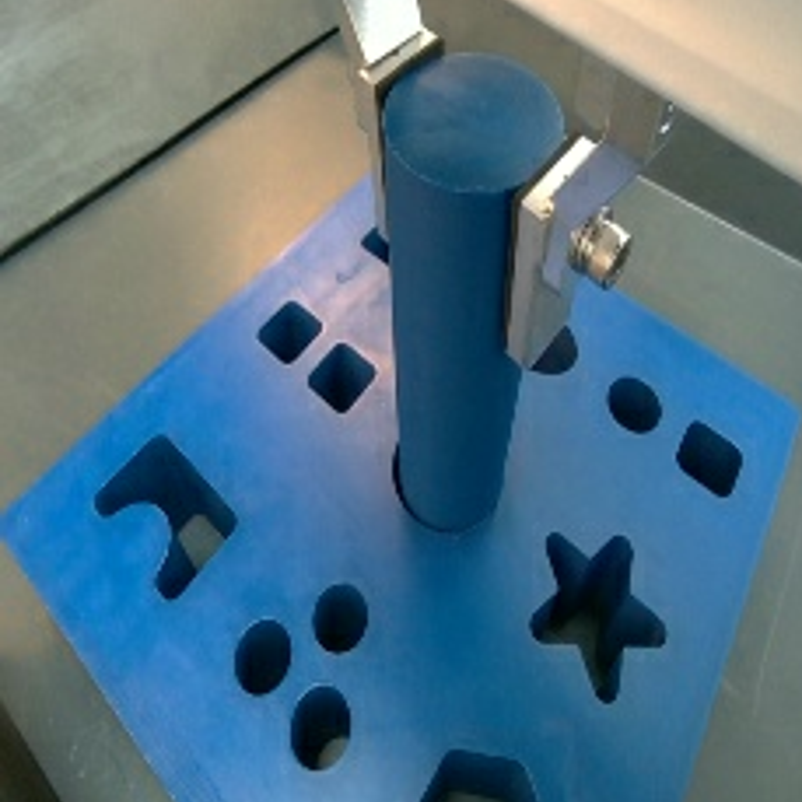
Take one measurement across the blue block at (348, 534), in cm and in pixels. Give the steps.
Physical size ≈ 23.7 cm
Endpoints: (98, 424), (711, 693)
Size in pixels = √((711 - 98)² + (693 - 424)²) = 669 px
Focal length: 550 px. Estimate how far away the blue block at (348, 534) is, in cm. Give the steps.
Depth = focal length · physical size / size in pixels = 550 · 23.7 / 669 = 19.5 cm
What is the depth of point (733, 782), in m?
0.21
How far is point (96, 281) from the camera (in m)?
0.32
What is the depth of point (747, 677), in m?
0.23
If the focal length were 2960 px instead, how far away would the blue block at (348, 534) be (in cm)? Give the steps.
Depth = focal length · physical size / size in pixels = 2960 · 23.7 / 669 = 104.9 cm
